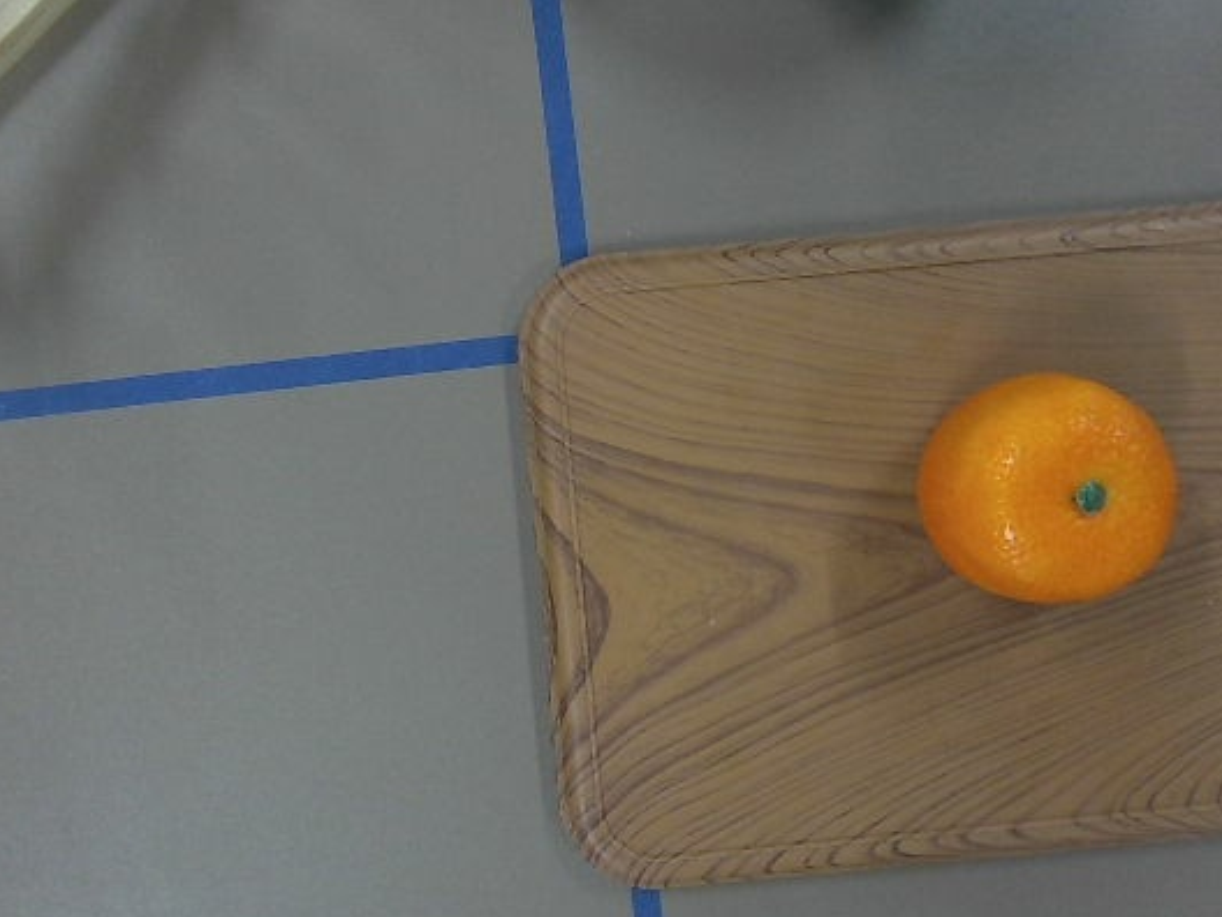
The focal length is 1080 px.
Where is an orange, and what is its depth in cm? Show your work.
Position in the image: (1047, 480)
Endpoints: (1047, 373), (1047, 603)
Size in the image = 603 − 373 = 230 px
Actual size ≈ 7.0 cm
Depth = focal length × actual size / size in the image = 1080 × 7.0 / 230 = 32.9 cm
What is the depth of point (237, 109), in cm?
37.6
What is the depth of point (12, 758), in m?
0.375
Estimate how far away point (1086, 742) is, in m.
0.368
